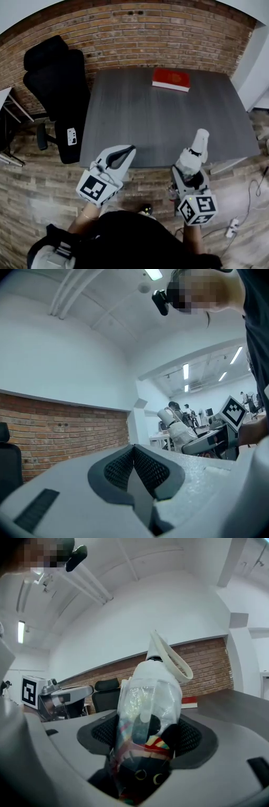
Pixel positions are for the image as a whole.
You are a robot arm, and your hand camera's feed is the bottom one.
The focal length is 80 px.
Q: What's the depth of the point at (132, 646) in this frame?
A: 111.5 cm
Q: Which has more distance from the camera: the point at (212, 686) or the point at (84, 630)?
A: the point at (84, 630)
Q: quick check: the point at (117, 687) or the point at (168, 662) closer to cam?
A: the point at (168, 662)
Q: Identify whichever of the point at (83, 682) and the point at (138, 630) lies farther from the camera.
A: the point at (83, 682)
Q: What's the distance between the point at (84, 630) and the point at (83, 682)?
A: 119.9 cm
